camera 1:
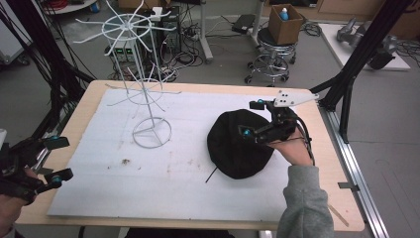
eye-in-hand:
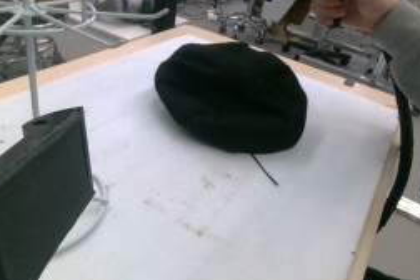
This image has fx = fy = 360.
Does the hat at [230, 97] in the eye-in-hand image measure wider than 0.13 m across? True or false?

True

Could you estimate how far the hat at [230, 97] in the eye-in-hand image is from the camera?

About 0.518 m

